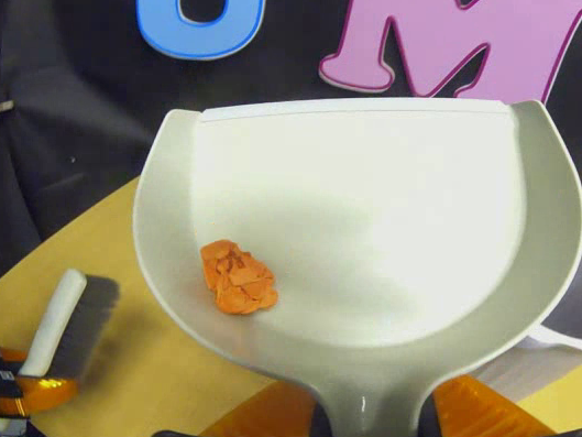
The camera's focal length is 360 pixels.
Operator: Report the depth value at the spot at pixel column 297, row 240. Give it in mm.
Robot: 164mm.
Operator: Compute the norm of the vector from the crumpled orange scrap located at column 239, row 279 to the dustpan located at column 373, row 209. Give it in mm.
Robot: 71mm.
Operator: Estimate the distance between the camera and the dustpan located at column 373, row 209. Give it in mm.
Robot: 158mm.
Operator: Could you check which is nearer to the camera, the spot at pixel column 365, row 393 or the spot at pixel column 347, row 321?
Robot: The spot at pixel column 365, row 393.
